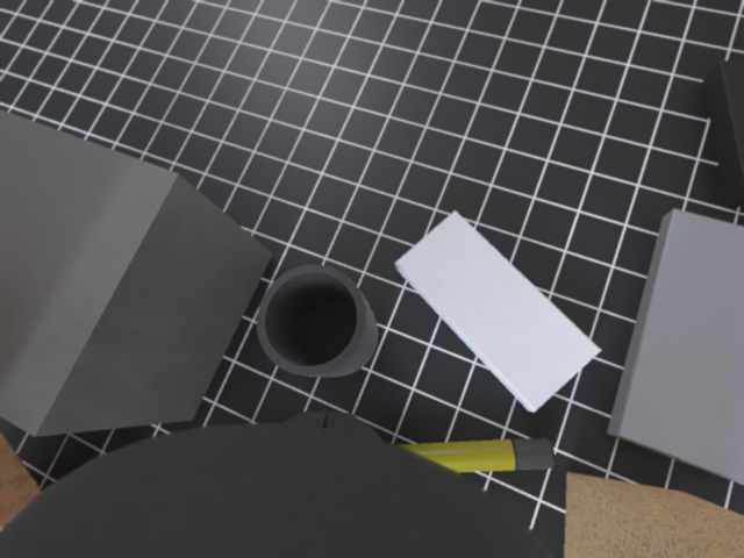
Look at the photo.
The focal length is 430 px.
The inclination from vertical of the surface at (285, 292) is 1 degree.
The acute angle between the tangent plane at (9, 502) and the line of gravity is 0 degrees.
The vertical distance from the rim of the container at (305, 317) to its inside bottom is 1.5 inches.
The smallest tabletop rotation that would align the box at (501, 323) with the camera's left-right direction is 50 degrees.
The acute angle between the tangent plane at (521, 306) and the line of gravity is 90 degrees.
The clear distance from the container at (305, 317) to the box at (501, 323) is 0.7 inches.
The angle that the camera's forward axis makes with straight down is 17 degrees.
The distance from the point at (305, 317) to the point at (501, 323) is 2.9 inches.
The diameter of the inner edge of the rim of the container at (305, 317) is 1.2 inches.
